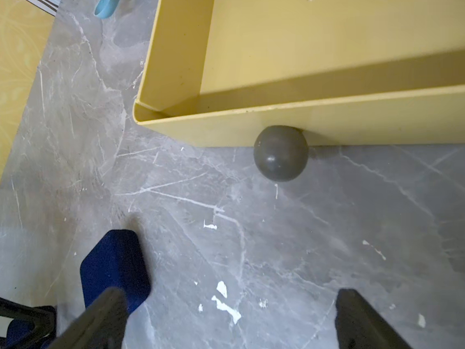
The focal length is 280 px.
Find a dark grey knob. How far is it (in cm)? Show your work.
Position in the image: (281, 152)
Edge pixels: (253, 153), (308, 153)
Apparent size = 308 - 253 = 55 px
True size: about 2.7 cm
Distance from the camera = focal length * true size / apparent size = 280 * 2.7 / 55 = 13.7 cm
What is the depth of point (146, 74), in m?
0.198
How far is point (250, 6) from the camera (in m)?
0.229
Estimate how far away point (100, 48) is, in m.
0.397
